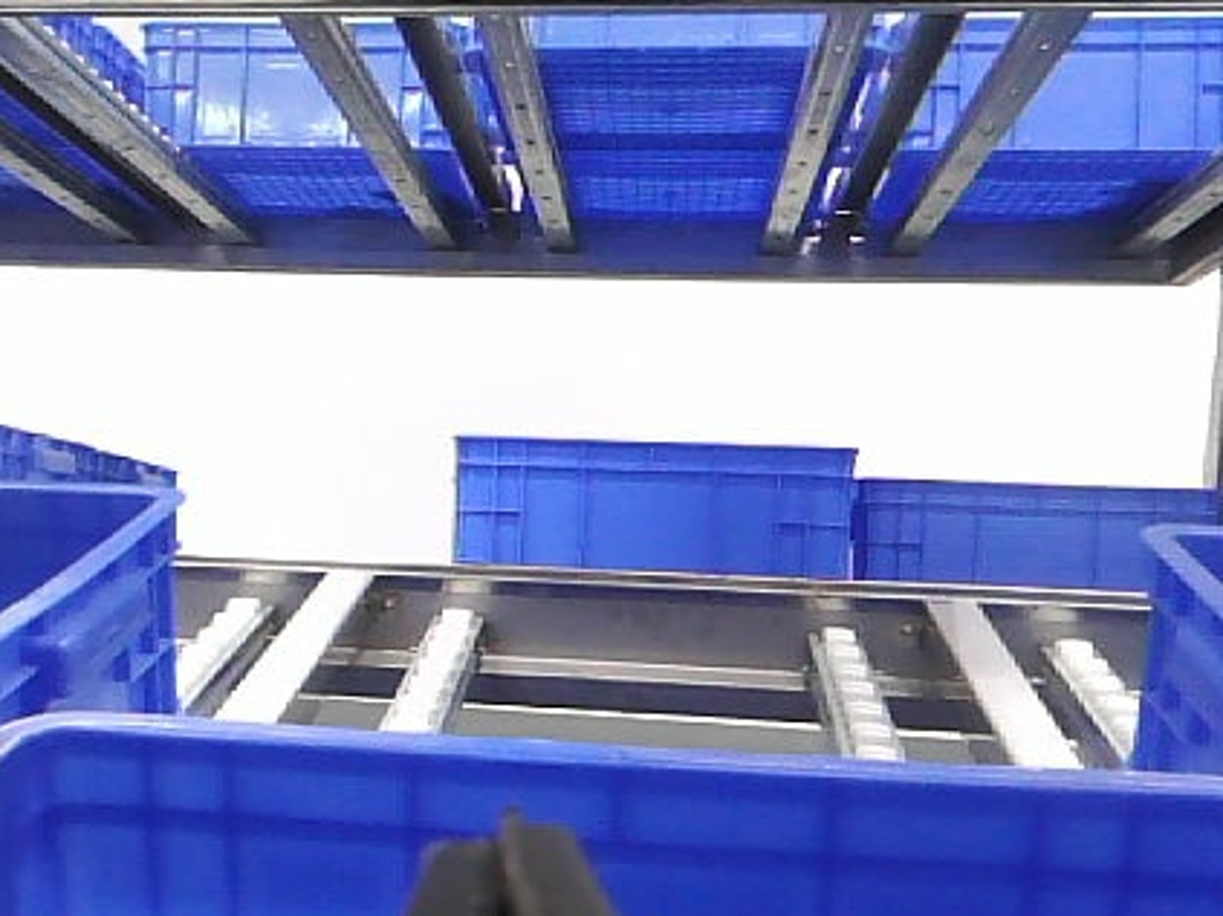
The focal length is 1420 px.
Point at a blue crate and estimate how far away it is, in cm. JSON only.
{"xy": [672, 507], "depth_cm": 158.7}
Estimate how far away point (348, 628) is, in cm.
112.8
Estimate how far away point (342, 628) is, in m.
1.103
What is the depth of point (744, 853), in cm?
47.5
